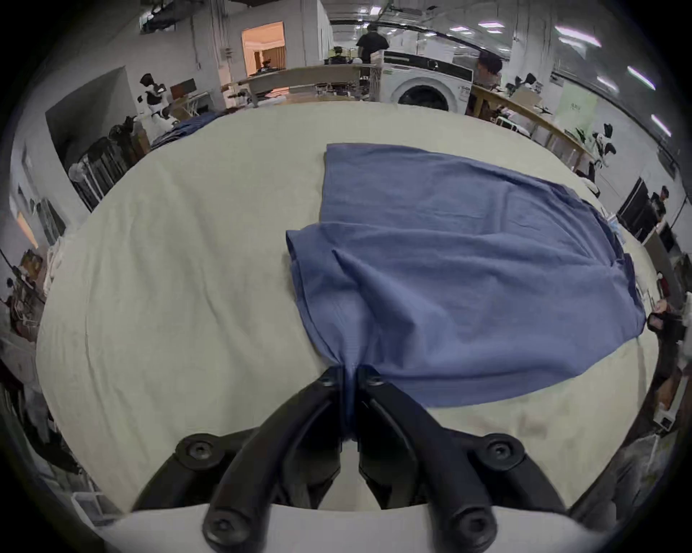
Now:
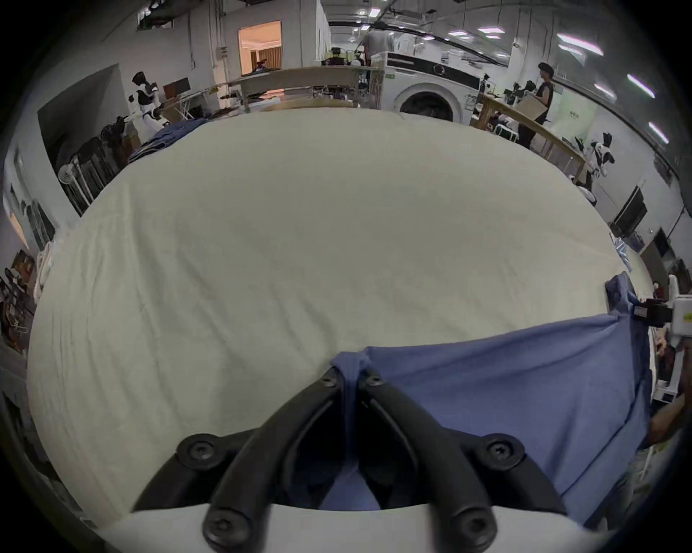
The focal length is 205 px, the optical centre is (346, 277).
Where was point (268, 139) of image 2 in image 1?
[280, 125]
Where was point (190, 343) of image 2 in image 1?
[223, 230]
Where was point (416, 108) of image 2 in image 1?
[415, 101]
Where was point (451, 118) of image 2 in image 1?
[448, 109]
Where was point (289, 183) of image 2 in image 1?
[299, 148]
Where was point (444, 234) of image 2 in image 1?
[412, 172]
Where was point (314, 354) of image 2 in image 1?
[312, 224]
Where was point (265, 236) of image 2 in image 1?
[282, 174]
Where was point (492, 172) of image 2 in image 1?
[470, 144]
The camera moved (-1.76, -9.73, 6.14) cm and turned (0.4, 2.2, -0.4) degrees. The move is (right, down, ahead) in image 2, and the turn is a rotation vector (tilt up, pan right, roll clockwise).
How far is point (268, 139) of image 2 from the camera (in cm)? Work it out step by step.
Same point in image 1: (280, 125)
Lens distortion: too large to triangulate
Estimated depth ≈ 33.5 cm
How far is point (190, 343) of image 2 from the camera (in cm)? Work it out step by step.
Same point in image 1: (223, 230)
Lens distortion: too large to triangulate
Estimated depth ≈ 11.9 cm
